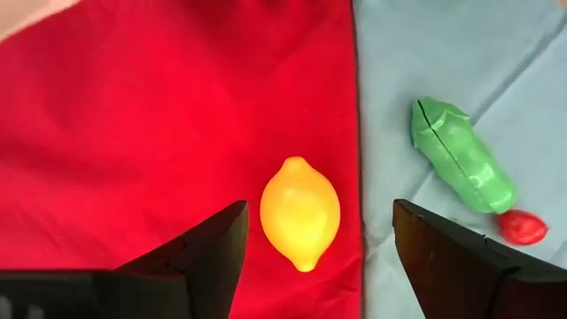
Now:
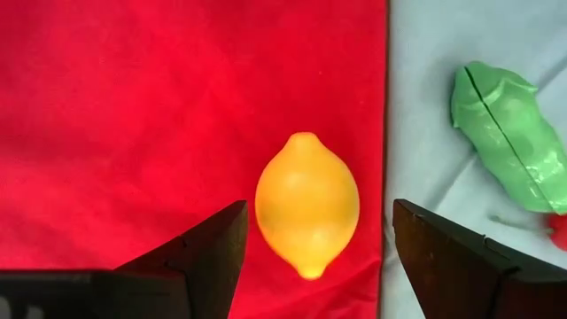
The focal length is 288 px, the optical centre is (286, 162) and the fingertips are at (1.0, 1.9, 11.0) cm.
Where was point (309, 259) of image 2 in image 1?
[303, 255]
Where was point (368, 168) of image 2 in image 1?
[347, 183]
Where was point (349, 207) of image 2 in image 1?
[332, 214]
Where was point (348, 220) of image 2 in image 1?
[332, 224]
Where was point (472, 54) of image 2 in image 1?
[424, 90]
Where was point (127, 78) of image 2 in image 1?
[157, 118]
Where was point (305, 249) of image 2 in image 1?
[299, 247]
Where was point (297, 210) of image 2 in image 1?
[292, 217]
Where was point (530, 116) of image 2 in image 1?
[467, 138]
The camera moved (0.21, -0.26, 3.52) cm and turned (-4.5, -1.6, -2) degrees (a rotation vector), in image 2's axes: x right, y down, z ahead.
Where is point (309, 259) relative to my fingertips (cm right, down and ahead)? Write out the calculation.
Same point in image 1: (303, 255)
Lens distortion: small
With the camera's turn undone = (303, 255) rotated by (4.5, 1.6, 2) degrees = (308, 231)
Disparity in y = 231 - 259 = -28 px
Pixels from centre = 231 - 162 = 69 px
Depth = (focal length * move down - pixels from centre * move ahead) / disparity = (288 * (-0.26) - 69 * 3.52) / (-28) = (-74.88 - 242.88) / (-28) = -317.76 / (-28) = 11.3 cm
Right of the camera = (x - centre x) * depth / focal length = (309 - 286) * 11.3 / 288 = 0.9 cm
Down from the camera = (y - centre y) * depth / focal length = (259 - 162) * 11.3 / 288 = 3.8 cm
From the fingertips = (right, down, depth) - fingertips = (0.9, 3.8, 11.3) - (1.0, 1.9, 11.0) = (-0.1, 1.9, 0.3) cm
Would the fingertips close on that exact spot? no
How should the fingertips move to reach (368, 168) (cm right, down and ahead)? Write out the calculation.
Same point in image 1: (347, 183)
Lens distortion: small, but there's too little parallax to triangulate reliably
Depth by eye ~ 14.0 cm
Right of the camera = (x - centre x) * depth / focal length = (368 - 286) * 14.0 / 288 = 4.0 cm
Down from the camera = (y - centre y) * depth / focal length = (168 - 162) * 14.0 / 288 = 0.3 cm
From the fingertips = (right, down, depth) - fingertips = (4.0, 0.3, 14.0) - (1.0, 1.9, 11.0) = (3.0, -1.6, 3.0) cm
Would the fingertips close on that exact spot? no
